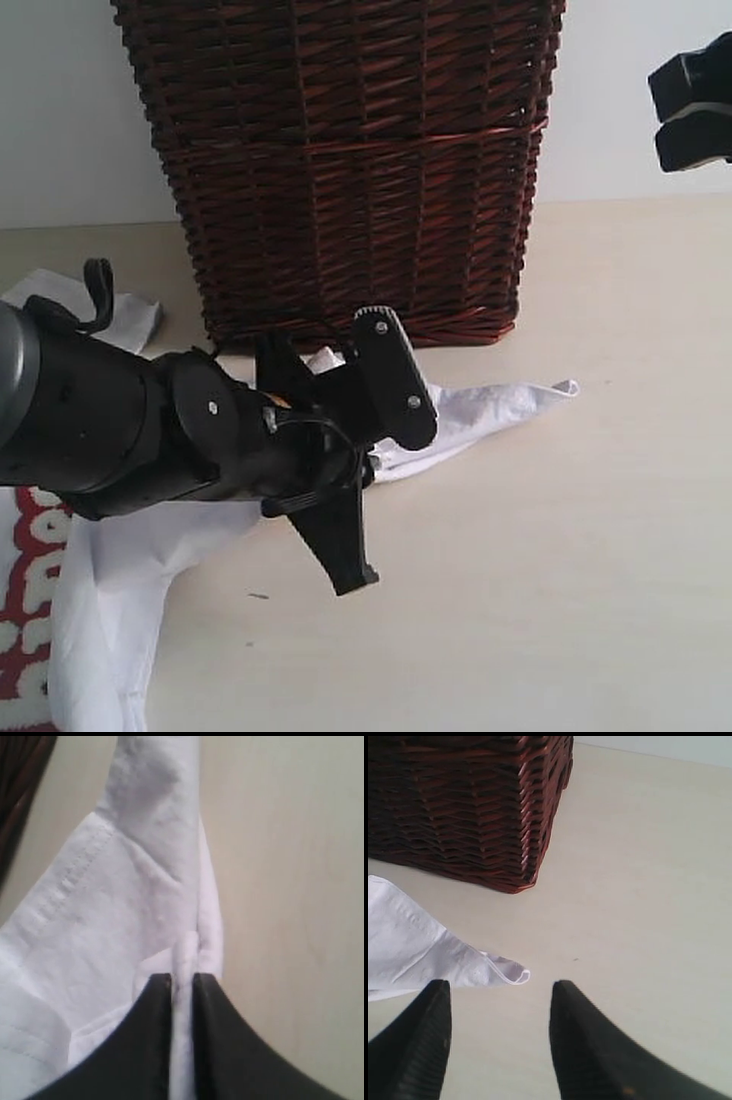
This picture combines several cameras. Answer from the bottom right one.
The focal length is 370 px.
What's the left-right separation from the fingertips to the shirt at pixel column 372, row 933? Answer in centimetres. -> left 14.1
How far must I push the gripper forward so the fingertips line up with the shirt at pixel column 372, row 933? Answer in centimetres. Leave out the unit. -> 28.3
